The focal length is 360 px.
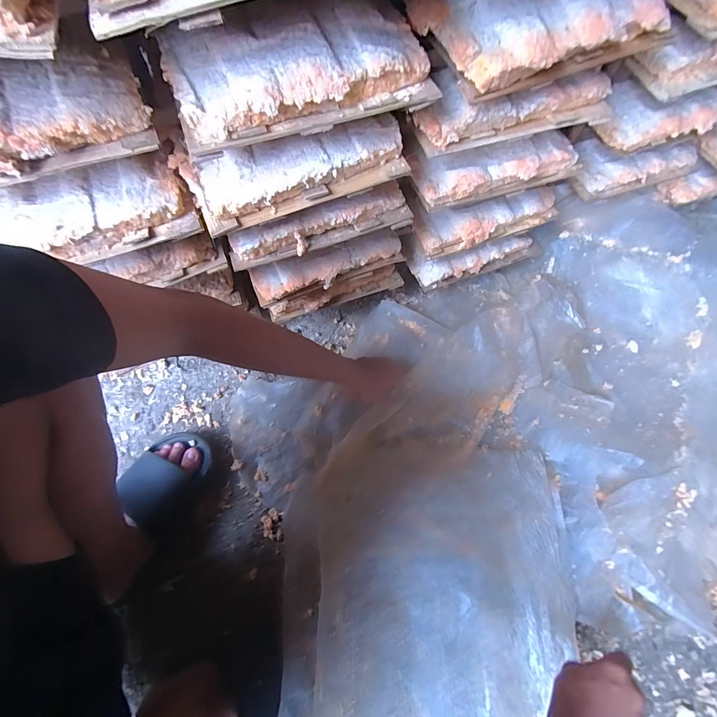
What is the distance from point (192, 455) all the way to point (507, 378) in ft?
1.670

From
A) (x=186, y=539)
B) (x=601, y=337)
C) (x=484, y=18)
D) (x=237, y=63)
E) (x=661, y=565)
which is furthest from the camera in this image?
(x=601, y=337)

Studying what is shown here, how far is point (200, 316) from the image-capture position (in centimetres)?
30.3

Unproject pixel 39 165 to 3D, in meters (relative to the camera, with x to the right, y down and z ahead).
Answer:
(-0.250, -0.151, 0.279)

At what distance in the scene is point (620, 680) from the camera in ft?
1.138

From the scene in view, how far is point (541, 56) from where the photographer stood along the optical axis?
311 mm

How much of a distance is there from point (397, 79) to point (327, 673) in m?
0.631

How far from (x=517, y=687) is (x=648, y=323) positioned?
563 millimetres

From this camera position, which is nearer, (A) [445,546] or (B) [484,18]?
(B) [484,18]

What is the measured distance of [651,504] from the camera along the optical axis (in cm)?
44.7

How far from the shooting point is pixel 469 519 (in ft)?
1.661

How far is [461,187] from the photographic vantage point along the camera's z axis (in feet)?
1.429

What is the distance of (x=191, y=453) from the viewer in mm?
545

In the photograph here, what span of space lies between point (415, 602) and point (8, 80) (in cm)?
68.2

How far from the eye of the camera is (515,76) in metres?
0.327

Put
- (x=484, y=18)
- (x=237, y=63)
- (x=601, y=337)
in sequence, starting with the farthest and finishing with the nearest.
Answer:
(x=601, y=337) → (x=484, y=18) → (x=237, y=63)

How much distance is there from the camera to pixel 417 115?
38.8cm

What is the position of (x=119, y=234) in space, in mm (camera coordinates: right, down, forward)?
(-229, -118, 341)

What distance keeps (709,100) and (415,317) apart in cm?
48.4

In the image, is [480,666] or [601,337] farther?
[601,337]

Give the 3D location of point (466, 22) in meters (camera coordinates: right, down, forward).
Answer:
(0.096, -0.298, 0.316)

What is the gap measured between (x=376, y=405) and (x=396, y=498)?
140 mm
